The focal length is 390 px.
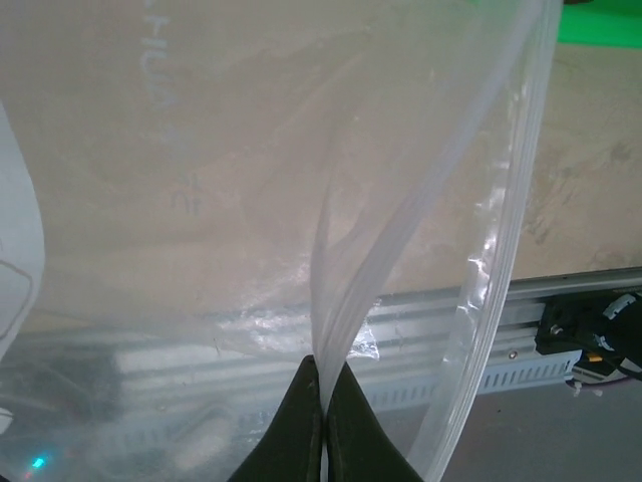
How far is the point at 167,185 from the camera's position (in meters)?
0.265

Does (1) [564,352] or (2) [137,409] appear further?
(1) [564,352]

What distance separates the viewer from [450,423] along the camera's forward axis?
0.433 meters

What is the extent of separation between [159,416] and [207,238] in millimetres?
172

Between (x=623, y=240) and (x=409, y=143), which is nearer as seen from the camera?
(x=409, y=143)

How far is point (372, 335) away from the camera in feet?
1.162

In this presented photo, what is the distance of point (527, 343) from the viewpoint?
41.7 cm

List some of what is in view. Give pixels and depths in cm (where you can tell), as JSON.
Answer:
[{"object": "clear floppy plastic zip-top bag", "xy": [201, 181]}, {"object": "thin pale zipper strip", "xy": [511, 251], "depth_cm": 36.3}]

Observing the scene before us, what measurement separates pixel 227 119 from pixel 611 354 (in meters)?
0.481

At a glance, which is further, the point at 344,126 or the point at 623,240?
the point at 623,240

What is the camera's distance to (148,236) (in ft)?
0.905

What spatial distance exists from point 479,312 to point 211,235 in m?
0.269

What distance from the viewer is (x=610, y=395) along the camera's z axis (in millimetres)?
494

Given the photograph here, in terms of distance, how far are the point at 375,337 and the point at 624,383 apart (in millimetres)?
373

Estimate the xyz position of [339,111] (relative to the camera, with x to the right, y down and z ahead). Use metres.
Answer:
(0.016, -0.089, 0.276)

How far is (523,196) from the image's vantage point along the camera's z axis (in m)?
0.342

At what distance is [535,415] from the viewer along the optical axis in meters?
0.473

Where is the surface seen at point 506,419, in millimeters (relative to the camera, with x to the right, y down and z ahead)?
(225, 215, 461)
